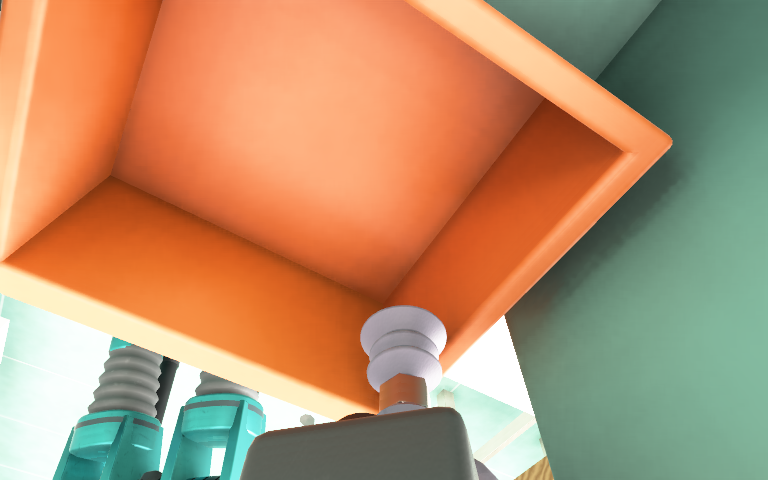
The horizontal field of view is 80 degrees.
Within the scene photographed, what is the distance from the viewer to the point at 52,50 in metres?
0.099

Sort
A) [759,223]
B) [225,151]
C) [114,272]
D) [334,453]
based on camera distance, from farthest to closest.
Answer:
1. [225,151]
2. [114,272]
3. [759,223]
4. [334,453]

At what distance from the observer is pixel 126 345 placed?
746 mm

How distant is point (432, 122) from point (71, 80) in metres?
0.105

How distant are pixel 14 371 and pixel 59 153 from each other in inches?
77.88

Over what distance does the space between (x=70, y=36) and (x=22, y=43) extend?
12 millimetres

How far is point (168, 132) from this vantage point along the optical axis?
16.3 cm

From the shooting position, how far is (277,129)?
162mm

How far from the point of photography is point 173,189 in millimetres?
175

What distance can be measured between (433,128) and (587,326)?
0.272ft

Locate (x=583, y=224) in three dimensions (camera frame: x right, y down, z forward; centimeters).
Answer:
(5.0, -0.4, 11.4)

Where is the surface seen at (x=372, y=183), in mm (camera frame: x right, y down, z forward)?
(-4, -21, 172)

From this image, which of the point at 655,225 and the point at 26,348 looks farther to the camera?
the point at 26,348

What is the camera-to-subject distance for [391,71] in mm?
151

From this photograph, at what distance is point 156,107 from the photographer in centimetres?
15.8

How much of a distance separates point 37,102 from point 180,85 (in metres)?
0.056

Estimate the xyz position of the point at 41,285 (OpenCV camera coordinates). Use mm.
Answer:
(-95, 13, 127)

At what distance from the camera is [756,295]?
85mm

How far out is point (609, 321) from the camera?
112mm

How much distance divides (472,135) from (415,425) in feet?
0.398

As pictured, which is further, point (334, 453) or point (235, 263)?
point (235, 263)

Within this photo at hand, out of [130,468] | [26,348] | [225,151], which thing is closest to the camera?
[225,151]

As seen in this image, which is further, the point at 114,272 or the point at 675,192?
the point at 114,272
